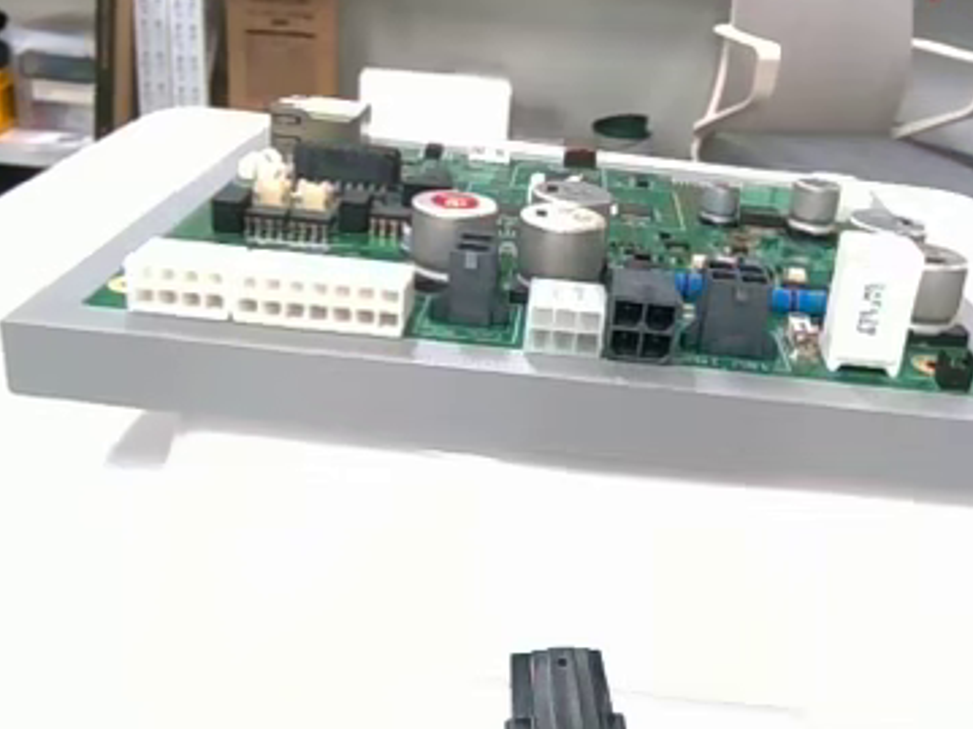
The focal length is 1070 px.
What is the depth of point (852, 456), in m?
0.194
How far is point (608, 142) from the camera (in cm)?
287.9
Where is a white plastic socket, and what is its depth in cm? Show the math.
Position in the image: (554, 315)
Edges: (528, 316), (606, 320)
Span in the image = √((606 − 528)² + (320 − 316)²) = 78 px
True span ≈ 1.4 cm
Distance = focal length × true span ÷ span in the image = 1070 × 1.4 ÷ 78 = 19.2 cm
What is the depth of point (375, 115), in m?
2.508
